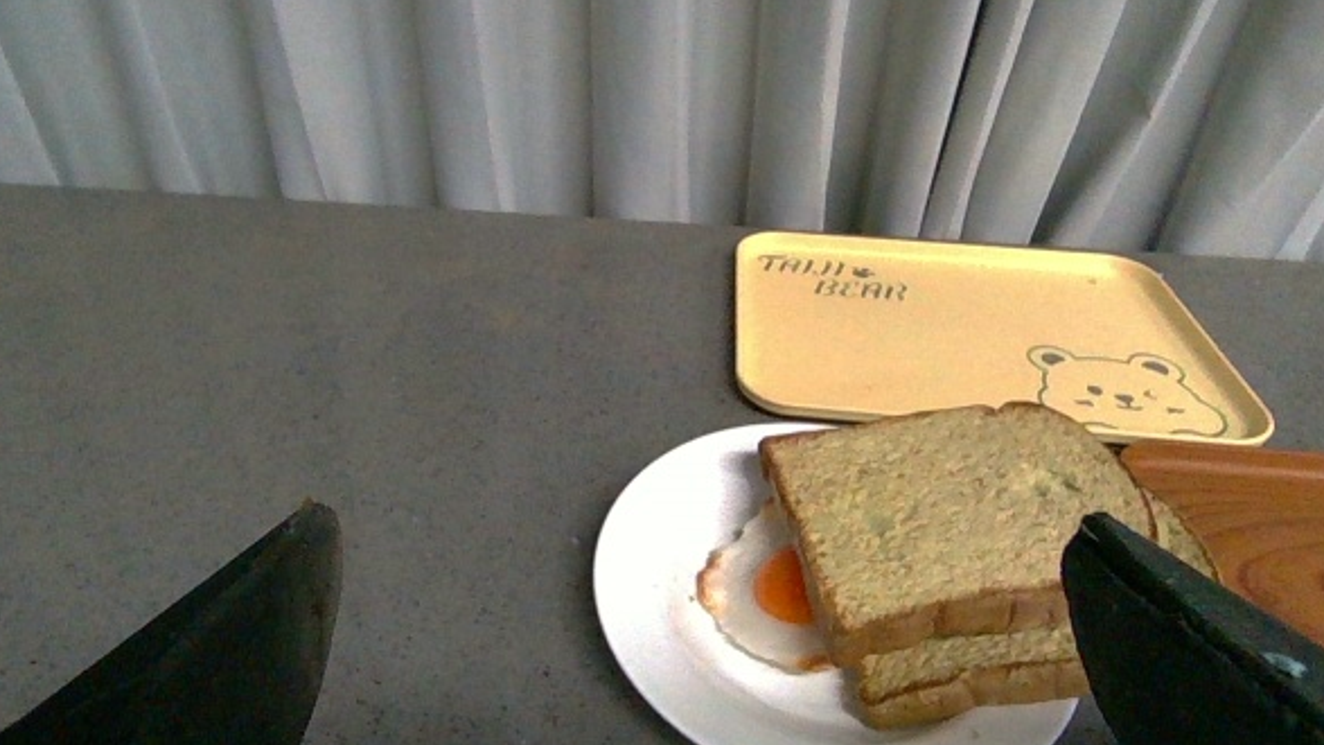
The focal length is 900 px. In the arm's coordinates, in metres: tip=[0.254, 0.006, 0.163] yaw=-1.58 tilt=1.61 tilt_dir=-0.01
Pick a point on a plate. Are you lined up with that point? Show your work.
Plate: at (662, 664)
Spot straight below the gripper: below the image
Gap right in the image ≈ 0.015 m
Gap up in the image ≈ 0.169 m
Image right, in the arm's axes = (cos(yaw), sin(yaw)) = (cos(-1.58), sin(-1.58)) = (-0.009, -1.000)
Image up, in the arm's axes = (-sin(yaw), cos(yaw)) = (1.000, -0.009)
Move = gap right · image right + gap up · image up = 0.015 · (-0.009, -1.000) + 0.169 · (1.000, -0.009) = (0.169, -0.017) m
Target = tip + move = (0.254, 0.006) + (0.169, -0.017) = (0.423, -0.011) m
Length of the move = √(0.169² + (-0.017)²) = 0.170 m
Lined up (within 0.02 m)? 0.170 ≥ 0.02, so no
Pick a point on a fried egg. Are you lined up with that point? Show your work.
Fried egg: at (763, 585)
Spot straight below the gripper: below the image
Gap right in the image ≈ 0.061 m
Gap up in the image ≈ 0.216 m
Image right, in the arm's axes = (cos(yaw), sin(yaw)) = (cos(-1.58), sin(-1.58)) = (-0.009, -1.000)
Image up, in the arm's axes = (-sin(yaw), cos(yaw)) = (1.000, -0.009)
Move = gap right · image right + gap up · image up = 0.061 · (-0.009, -1.000) + 0.216 · (1.000, -0.009) = (0.215, -0.063) m
Target = tip + move = (0.254, 0.006) + (0.215, -0.063) = (0.469, -0.057) m
Length of the move = √(0.215² + (-0.063)²) = 0.224 m
Lined up (within 0.02 m)? 0.224 ≥ 0.02, so no
